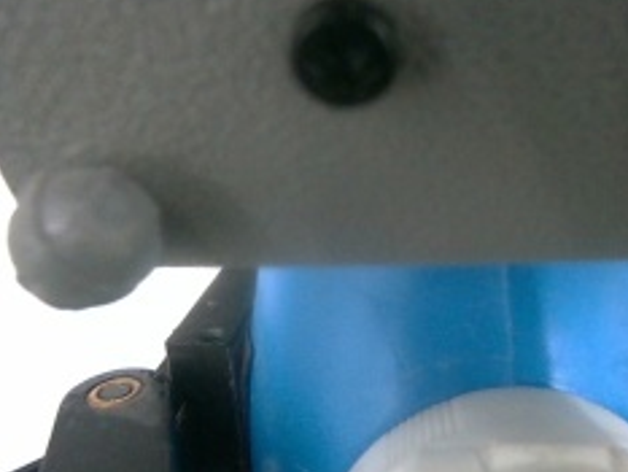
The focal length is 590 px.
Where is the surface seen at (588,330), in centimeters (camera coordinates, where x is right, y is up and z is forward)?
(3.1, -1.1, 6.2)

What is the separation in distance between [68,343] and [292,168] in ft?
1.123

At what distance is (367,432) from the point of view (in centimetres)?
6.5

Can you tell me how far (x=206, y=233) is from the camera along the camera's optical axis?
0.170ft

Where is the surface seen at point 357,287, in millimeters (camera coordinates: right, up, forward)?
(5, -6, 68)

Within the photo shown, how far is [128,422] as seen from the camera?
0.225 ft

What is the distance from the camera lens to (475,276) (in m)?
0.064

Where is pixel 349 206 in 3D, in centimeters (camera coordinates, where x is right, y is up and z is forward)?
(0.3, 0.2, 4.9)

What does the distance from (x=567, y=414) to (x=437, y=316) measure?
0.017 m

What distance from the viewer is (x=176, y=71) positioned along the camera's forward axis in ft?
0.145

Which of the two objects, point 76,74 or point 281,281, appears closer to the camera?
point 76,74

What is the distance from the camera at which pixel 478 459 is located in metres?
0.054

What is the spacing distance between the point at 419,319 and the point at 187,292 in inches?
11.45

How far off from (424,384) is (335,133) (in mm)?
32

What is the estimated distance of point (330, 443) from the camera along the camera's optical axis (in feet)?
0.220

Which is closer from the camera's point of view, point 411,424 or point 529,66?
point 529,66

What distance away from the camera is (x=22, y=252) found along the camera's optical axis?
48 mm

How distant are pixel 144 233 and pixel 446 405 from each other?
0.036m

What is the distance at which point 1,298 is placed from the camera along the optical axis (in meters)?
0.356

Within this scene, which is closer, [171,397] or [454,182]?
[454,182]

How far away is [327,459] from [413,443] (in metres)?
0.012
